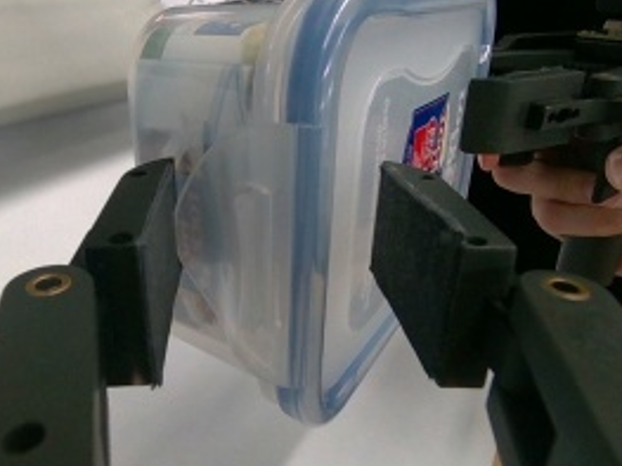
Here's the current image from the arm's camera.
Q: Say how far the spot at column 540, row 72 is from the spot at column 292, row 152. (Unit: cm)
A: about 11.2 centimeters
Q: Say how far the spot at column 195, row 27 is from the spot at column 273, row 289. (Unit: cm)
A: about 6.3 centimeters
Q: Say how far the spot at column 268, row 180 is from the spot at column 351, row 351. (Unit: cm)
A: about 7.2 centimeters
